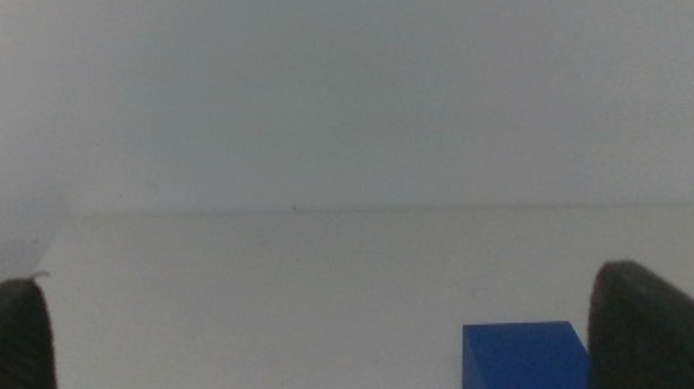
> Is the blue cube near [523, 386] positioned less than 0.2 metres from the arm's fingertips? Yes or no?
No.
